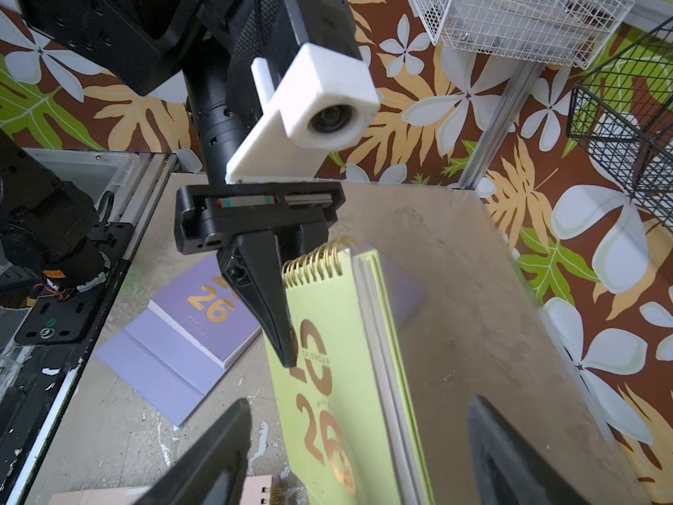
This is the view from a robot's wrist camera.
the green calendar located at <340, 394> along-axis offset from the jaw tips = 3 cm
